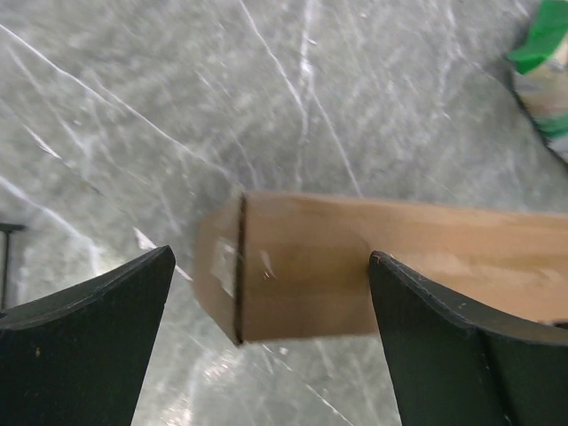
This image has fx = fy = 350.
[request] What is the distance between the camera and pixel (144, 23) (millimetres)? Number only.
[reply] 308
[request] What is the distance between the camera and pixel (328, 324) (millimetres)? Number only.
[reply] 158
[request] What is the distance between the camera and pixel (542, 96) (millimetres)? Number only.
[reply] 414
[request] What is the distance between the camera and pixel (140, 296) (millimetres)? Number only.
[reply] 117
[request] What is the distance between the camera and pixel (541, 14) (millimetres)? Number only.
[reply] 448
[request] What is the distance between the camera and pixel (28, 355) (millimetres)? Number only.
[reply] 66
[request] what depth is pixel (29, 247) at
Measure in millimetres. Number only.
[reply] 268
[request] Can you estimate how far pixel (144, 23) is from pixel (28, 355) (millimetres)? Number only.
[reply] 321
